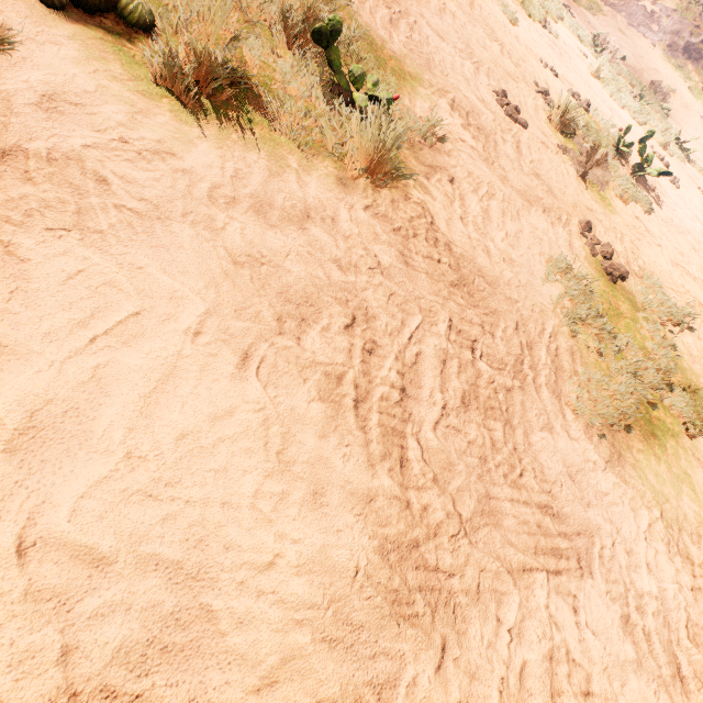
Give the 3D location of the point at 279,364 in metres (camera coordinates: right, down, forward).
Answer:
(-0.30, 0.05, 1.49)

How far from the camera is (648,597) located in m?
1.97

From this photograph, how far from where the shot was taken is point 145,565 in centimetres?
102

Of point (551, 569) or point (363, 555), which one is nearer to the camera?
point (363, 555)

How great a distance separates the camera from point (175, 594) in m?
1.03

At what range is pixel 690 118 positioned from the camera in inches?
752

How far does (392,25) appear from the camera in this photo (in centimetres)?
391

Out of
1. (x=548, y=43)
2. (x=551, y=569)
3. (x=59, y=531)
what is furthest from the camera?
(x=548, y=43)

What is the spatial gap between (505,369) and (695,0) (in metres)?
34.8

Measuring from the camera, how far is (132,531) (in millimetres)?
1029

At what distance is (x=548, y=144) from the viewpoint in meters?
4.92

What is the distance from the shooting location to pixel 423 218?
8.19ft

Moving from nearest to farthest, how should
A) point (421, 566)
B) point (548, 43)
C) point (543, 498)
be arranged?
point (421, 566) < point (543, 498) < point (548, 43)

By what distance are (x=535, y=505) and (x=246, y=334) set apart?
1686 millimetres

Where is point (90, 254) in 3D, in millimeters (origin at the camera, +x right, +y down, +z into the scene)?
(-949, -354, 1279)

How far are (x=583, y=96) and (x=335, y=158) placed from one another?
903cm

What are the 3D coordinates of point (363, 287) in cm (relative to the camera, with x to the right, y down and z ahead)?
(6, -35, 194)

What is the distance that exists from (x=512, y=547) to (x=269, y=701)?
3.93ft

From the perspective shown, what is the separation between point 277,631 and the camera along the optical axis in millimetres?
1079

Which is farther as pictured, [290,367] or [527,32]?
[527,32]

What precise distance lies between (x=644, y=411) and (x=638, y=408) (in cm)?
7

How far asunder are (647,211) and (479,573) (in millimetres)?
7145
